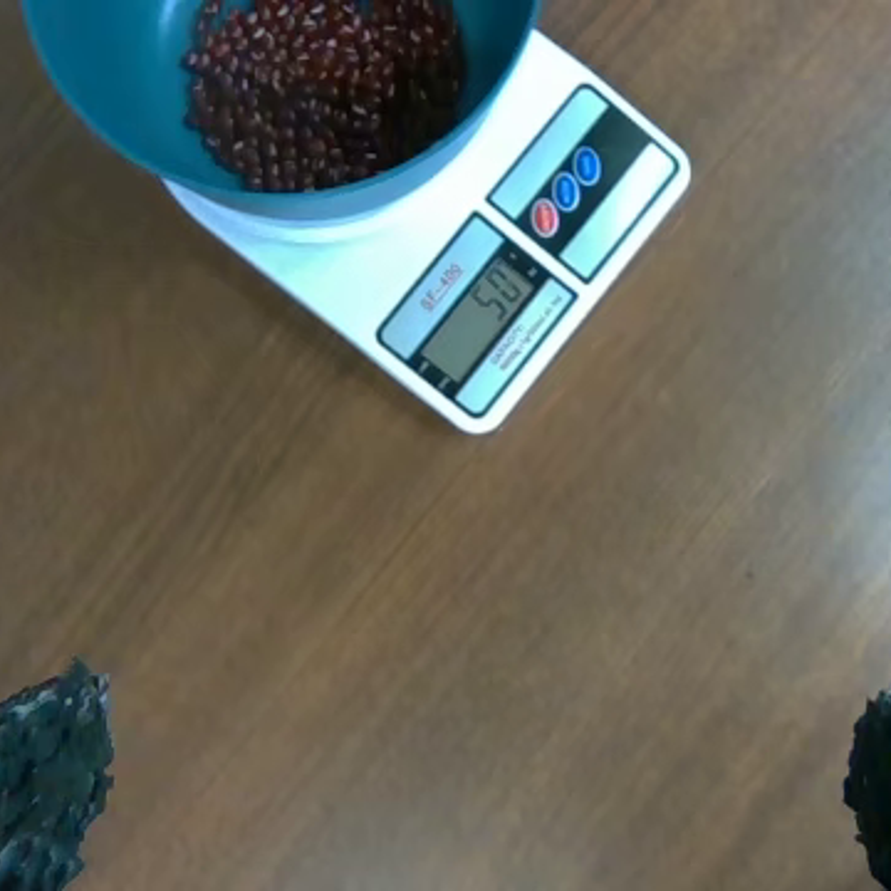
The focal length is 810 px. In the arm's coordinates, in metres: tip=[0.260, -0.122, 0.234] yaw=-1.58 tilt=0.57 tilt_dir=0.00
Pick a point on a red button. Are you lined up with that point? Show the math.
Red button: at (545, 211)
Where the gripper would land: (492, 595)
Gap right in the image ≈ 0.021 m
Gap up in the image ≈ 0.159 m
Image right, in the arm's axes = (cos(yaw), sin(yaw)) = (cos(-1.58), sin(-1.58)) = (-0.009, -1.000)
Image up, in the arm's axes = (-sin(yaw), cos(yaw)) = (1.000, -0.009)
Move = gap right × image right + gap up × image up = 0.021 × (-0.009, -1.000) + 0.159 × (1.000, -0.009) = (0.159, -0.022) m
Goal = tip + move = (0.260, -0.122) + (0.159, -0.022) = (0.419, -0.144) m
Length of the move = √(0.159² + (-0.022)²) = 0.161 m
Lined up (within 0.02 m)? 0.161 ≥ 0.02, so no
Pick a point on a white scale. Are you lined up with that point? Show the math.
White scale: at (456, 280)
Where the gripper would land: (492, 595)
Gap right in the image ≈ -0.016 m
Gap up in the image ≈ 0.128 m
Image right, in the arm's axes = (cos(yaw), sin(yaw)) = (cos(-1.58), sin(-1.58)) = (-0.009, -1.000)
Image up, in the arm's axes = (-sin(yaw), cos(yaw)) = (1.000, -0.009)
Move = gap right × image right + gap up × image up = -0.016 × (-0.009, -1.000) + 0.128 × (1.000, -0.009) = (0.128, 0.015) m
Goal = tip + move = (0.260, -0.122) + (0.128, 0.015) = (0.388, -0.107) m
Length of the move = √(0.128² + 0.015²) = 0.129 m
Lined up (within 0.02 m)? 0.129 ≥ 0.02, so no
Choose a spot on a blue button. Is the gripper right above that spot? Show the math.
Blue button: at (587, 164)
Where the gripper would land: (492, 595)
Gap right in the image ≈ 0.038 m
Gap up in the image ≈ 0.180 m
Image right, in the arm's axes = (cos(yaw), sin(yaw)) = (cos(-1.58), sin(-1.58)) = (-0.009, -1.000)
Image up, in the arm's axes = (-sin(yaw), cos(yaw)) = (1.000, -0.009)
Move = gap right × image right + gap up × image up = 0.038 × (-0.009, -1.000) + 0.180 × (1.000, -0.009) = (0.180, -0.040) m
Goal = tip + move = (0.260, -0.122) + (0.180, -0.040) = (0.440, -0.162) m
Length of the move = √(0.180² + (-0.040)²) = 0.184 m
Lined up (within 0.02 m)? 0.184 ≥ 0.02, so no
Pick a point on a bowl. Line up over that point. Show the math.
Bowl: at (110, 40)
Where the gripper would land: (492, 595)
Gap right in the image ≈ -0.138 m
Gap up in the image ≈ 0.197 m
Image right, in the arm's axes = (cos(yaw), sin(yaw)) = (cos(-1.58), sin(-1.58)) = (-0.009, -1.000)
Image up, in the arm's axes = (-sin(yaw), cos(yaw)) = (1.000, -0.009)
Move = gap right × image right + gap up × image up = -0.138 × (-0.009, -1.000) + 0.197 × (1.000, -0.009) = (0.198, 0.136) m
Goal = tip + move = (0.260, -0.122) + (0.198, 0.136) = (0.458, 0.014) m
Length of the move = √(0.198² + 0.136²) = 0.240 m
Lined up already (within 0.02 m)? 0.240 ≥ 0.02, so no
